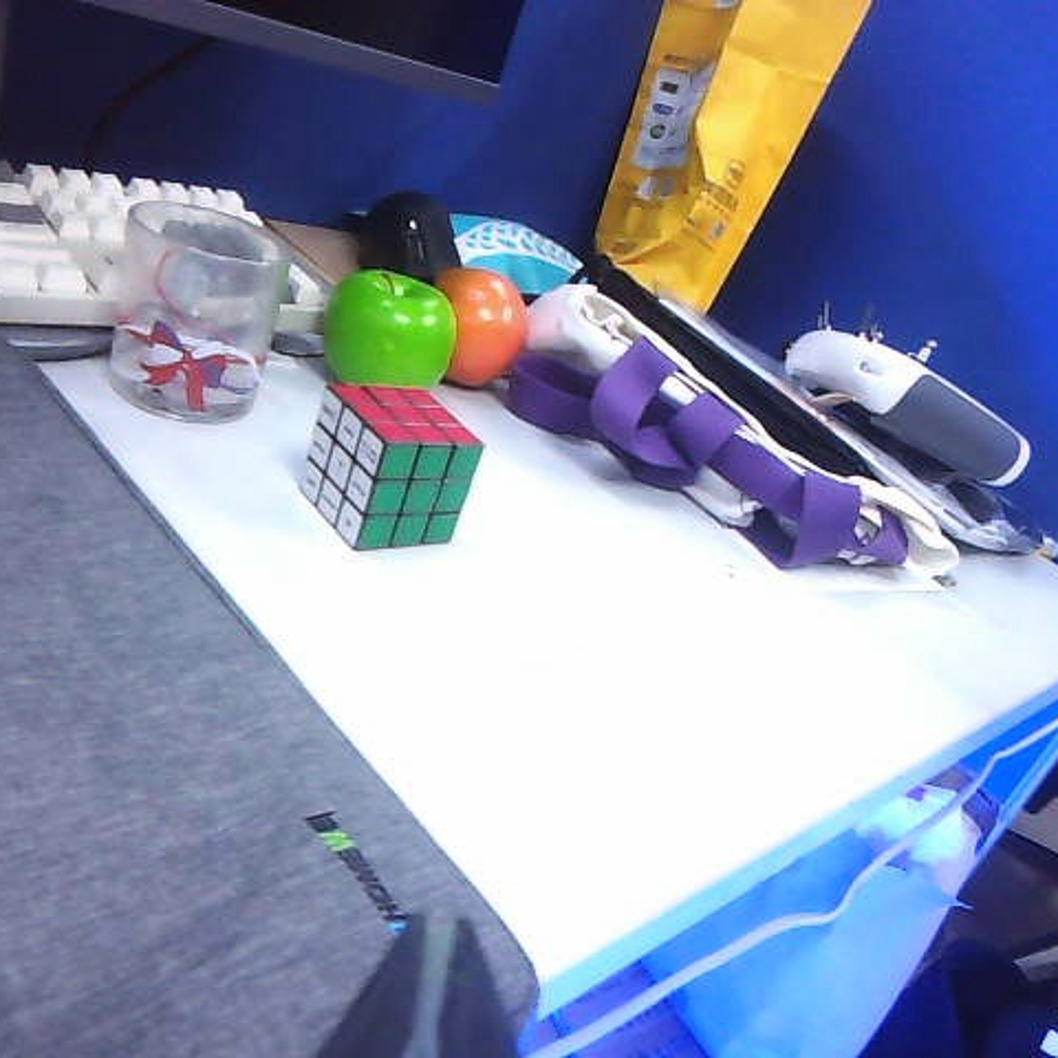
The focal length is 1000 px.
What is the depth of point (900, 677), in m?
0.541
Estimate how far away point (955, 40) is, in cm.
80.1
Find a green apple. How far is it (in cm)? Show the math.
Position in the image: (389, 329)
Edge pixels: (324, 323), (454, 331)
Size in pixels = sqrt((454 - 324)^2 + (331 - 323)^2) = 130 px
True size: about 7.7 cm
Depth = focal length * true size / size in pixels = 1000 * 7.7 / 130 = 59.2 cm
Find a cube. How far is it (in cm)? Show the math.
Position in the image: (393, 461)
Edge pixels: (309, 445), (468, 491)
Size in pixels = sqrt((468 - 309)^2 + (491 - 445)^2) = 166 px
True size: about 7.9 cm
Depth = focal length * true size / size in pixels = 1000 * 7.9 / 166 = 47.6 cm
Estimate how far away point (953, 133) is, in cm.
80.9
